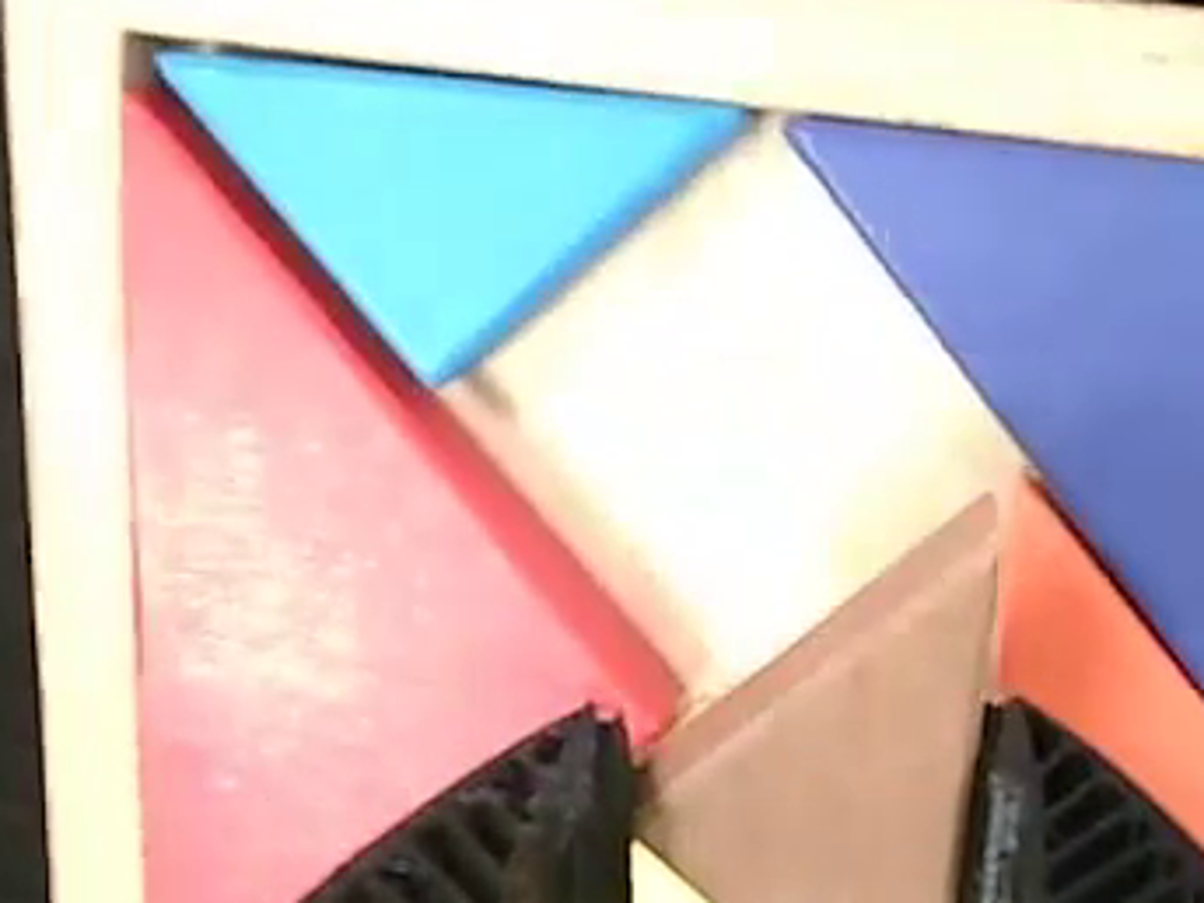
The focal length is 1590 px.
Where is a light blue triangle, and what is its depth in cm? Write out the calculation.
Position in the image: (463, 173)
Edge pixels: (422, 379), (454, 79)
Size in pixels = sqrt((454 - 422)**2 + (379 - 79)**2) = 302 px
Actual size ~ 2.5 cm
Depth = focal length * actual size / size in pixels = 1590 * 2.5 / 302 = 13.2 cm
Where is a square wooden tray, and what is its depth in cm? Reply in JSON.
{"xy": [810, 33], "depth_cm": 12.9}
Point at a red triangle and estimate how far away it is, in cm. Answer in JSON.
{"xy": [302, 582], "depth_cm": 14.6}
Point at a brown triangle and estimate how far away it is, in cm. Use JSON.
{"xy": [845, 792], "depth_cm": 11.8}
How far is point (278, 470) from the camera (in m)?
0.143
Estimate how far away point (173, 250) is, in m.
0.139
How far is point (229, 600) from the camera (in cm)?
14.8
